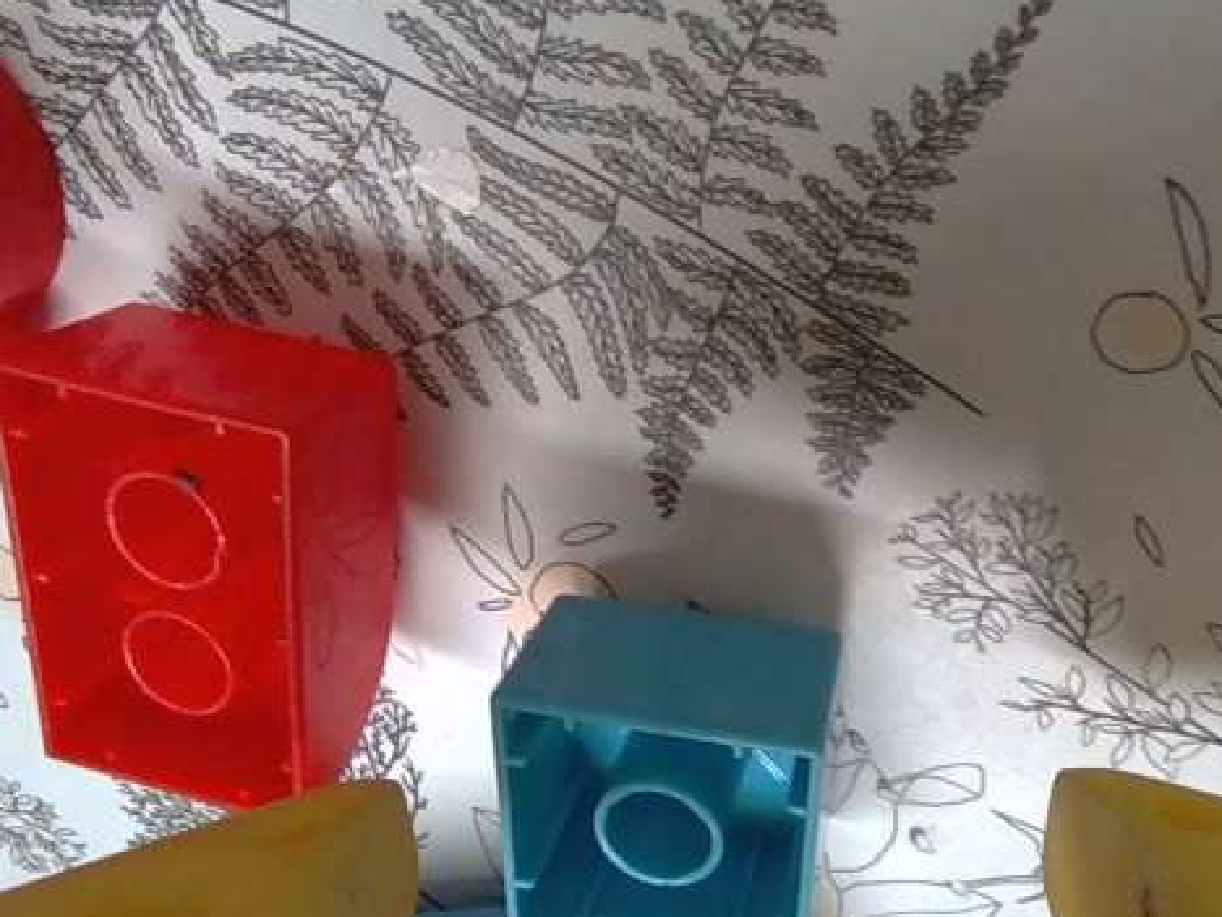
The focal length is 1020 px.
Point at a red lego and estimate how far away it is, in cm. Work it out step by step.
Position in the image: (189, 591)
Opposite edges: (191, 320), (191, 798)
Size in pixels = 798 - 320 = 478 px
True size ~ 5.1 cm
Distance = focal length * true size / size in pixels = 1020 * 5.1 / 478 = 10.9 cm
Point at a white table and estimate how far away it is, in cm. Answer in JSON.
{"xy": [1050, 69], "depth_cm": 8.7}
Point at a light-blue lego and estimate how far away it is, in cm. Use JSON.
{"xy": [667, 821], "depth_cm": 10.3}
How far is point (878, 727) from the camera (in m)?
0.116
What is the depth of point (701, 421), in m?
0.106
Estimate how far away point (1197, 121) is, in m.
0.086
